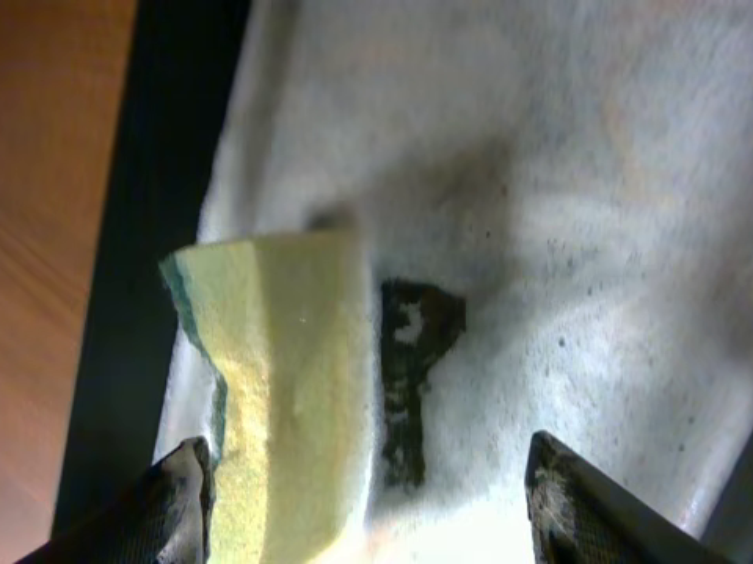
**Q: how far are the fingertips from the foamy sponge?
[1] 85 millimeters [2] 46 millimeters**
[2]

